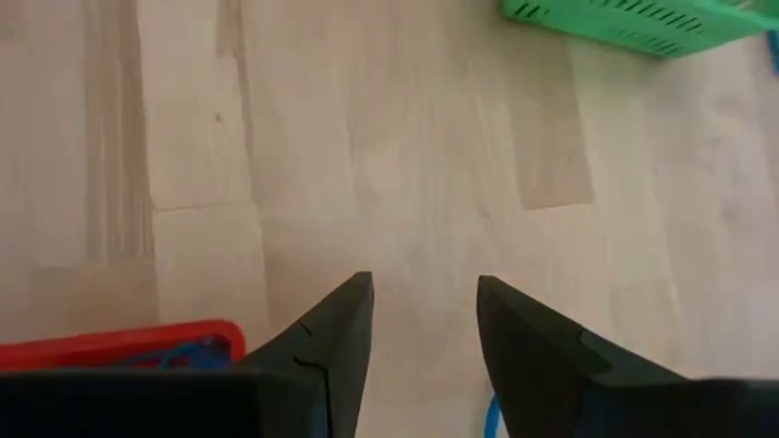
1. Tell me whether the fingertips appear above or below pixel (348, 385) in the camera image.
The fingertips appear above pixel (348, 385) in the camera image.
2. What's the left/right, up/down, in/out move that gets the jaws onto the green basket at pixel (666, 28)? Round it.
You'd move 14 centimetres right, 8 centimetres up and 14 centimetres forward.
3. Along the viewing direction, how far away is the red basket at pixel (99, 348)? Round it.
The red basket at pixel (99, 348) sits about 12 centimetres away.
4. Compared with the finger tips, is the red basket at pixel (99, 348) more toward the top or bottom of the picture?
The red basket at pixel (99, 348) is nearer the bottom of the picture than the finger tips.
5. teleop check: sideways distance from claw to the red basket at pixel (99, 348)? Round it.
10 centimetres left, more or less.
